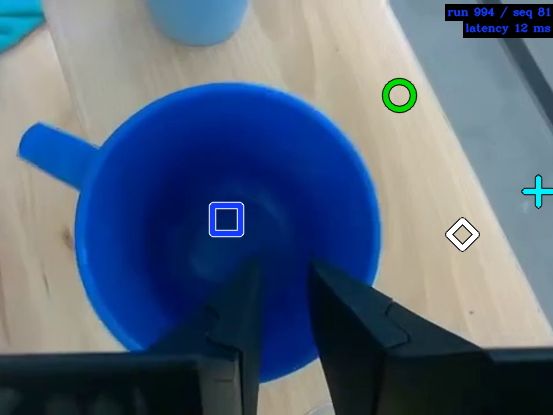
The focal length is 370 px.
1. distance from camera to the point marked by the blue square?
15 cm.
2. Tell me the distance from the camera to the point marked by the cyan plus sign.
134 cm.
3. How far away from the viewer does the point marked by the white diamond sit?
21 cm.
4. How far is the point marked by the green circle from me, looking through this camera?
22 cm.
